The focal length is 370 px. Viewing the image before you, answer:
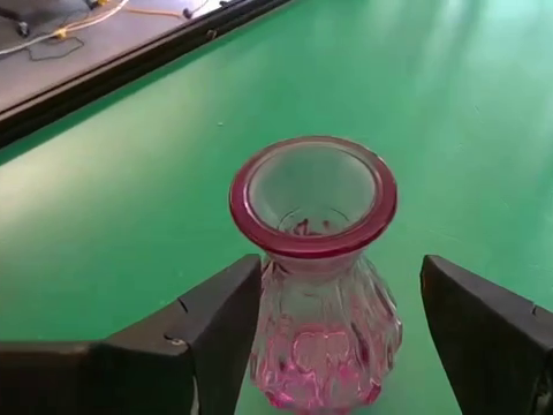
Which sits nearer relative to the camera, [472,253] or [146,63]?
[472,253]

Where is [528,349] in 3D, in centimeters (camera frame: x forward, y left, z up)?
(5.9, -4.2, -2.4)

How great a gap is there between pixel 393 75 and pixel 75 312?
0.291 m

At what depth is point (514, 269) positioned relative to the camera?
0.601ft

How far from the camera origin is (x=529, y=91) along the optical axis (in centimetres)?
28.8

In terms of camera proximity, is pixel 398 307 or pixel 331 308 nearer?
pixel 331 308

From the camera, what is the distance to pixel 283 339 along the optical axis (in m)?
0.118

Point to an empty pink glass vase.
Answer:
(317, 271)

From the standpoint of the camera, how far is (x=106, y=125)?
0.298 metres

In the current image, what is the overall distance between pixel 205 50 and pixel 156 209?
0.210 meters

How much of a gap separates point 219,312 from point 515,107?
29.7cm

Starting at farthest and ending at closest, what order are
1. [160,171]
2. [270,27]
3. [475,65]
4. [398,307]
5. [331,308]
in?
1. [270,27]
2. [475,65]
3. [160,171]
4. [398,307]
5. [331,308]

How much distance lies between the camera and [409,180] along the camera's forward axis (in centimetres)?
23.1

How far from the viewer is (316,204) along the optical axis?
0.112 meters

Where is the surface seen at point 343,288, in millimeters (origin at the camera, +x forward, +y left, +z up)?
(113, -21, -25)

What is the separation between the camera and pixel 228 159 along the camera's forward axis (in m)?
0.258

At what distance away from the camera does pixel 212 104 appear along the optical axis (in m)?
0.306

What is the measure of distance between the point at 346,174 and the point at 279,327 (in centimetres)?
5.2
